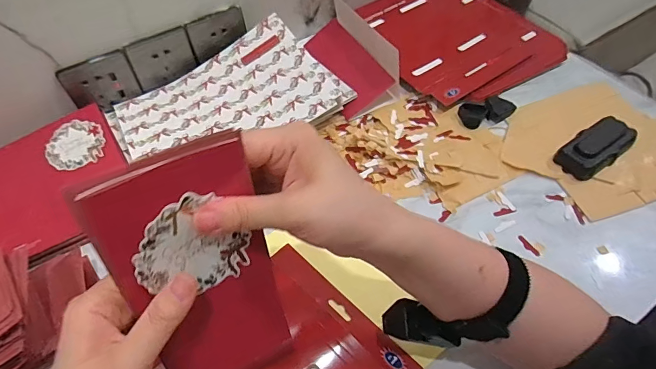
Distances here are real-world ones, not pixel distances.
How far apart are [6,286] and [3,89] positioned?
0.859 ft

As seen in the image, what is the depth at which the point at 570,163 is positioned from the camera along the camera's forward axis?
51.4 centimetres

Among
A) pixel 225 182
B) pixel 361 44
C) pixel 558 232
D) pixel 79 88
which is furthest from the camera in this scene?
pixel 361 44

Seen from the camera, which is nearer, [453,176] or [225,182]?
[225,182]

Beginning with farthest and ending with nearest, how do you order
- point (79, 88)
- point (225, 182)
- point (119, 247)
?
point (79, 88), point (225, 182), point (119, 247)

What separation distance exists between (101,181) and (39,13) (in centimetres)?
37.8

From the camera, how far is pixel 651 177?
503 millimetres

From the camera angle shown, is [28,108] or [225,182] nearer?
[225,182]

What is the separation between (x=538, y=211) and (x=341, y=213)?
348mm

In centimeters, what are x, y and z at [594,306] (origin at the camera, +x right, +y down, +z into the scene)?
(21.0, 9.7, 32.2)

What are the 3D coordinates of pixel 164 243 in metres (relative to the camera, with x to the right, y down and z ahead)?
(-0.094, 0.034, 0.233)

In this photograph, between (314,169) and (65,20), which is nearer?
(314,169)

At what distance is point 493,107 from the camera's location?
0.572 m

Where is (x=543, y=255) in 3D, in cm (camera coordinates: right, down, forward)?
(24.0, 7.9, 45.6)

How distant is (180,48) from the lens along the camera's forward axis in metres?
0.572

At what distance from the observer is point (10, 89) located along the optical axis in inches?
19.10

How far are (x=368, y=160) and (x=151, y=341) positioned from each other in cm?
35.8

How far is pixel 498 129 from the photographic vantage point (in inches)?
22.28

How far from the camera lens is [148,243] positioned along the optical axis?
8.83 inches

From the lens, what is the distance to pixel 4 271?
14.08 inches

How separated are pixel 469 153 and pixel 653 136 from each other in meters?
0.245

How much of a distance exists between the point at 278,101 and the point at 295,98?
2.3 cm

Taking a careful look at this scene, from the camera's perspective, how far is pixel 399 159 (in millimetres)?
521
